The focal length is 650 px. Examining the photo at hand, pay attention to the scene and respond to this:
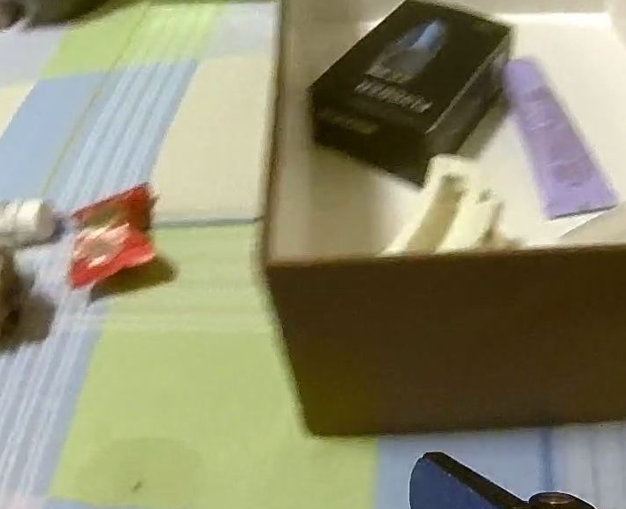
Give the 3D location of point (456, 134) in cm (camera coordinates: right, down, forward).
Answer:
(8.5, -7.0, 37.8)

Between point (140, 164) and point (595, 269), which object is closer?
point (595, 269)

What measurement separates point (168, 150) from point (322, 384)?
0.239 meters

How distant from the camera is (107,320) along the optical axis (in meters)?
0.345

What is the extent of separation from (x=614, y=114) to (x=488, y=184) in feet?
0.390

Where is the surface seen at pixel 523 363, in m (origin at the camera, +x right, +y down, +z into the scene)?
(0.079, 0.039, 0.236)

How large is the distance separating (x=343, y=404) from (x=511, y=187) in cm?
17.9

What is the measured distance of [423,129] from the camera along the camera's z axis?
346 millimetres

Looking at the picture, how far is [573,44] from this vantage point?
0.459m

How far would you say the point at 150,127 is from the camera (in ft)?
1.485

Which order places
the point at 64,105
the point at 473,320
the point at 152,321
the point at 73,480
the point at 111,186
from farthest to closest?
the point at 64,105 → the point at 111,186 → the point at 152,321 → the point at 73,480 → the point at 473,320

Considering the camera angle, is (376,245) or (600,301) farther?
(376,245)

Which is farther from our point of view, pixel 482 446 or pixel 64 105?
pixel 64 105

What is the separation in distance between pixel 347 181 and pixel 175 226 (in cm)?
10.5

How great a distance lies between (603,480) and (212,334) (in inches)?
7.96

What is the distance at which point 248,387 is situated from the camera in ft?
1.012

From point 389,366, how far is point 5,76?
468mm

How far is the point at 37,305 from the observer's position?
358 millimetres

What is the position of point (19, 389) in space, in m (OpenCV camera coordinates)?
(-0.153, 0.071, 0.319)

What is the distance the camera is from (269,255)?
20.8cm

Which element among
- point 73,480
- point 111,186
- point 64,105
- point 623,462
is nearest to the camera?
point 623,462

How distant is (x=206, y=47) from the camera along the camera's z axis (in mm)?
513

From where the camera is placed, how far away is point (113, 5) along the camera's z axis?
0.592 meters
